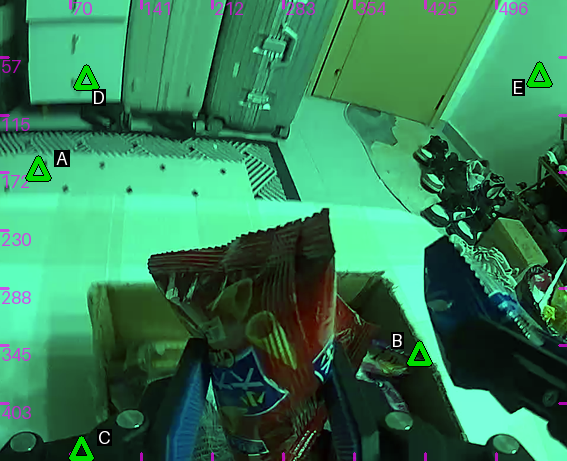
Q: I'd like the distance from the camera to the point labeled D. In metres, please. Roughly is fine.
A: about 1.3 m
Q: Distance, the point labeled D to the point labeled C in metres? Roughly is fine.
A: about 1.6 m
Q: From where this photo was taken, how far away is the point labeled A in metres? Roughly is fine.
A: about 1.1 m
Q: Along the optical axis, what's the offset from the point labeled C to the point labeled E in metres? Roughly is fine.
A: about 1.9 m
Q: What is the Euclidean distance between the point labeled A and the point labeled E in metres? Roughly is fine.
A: about 2.9 m
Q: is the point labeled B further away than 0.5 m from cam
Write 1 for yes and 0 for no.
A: 0
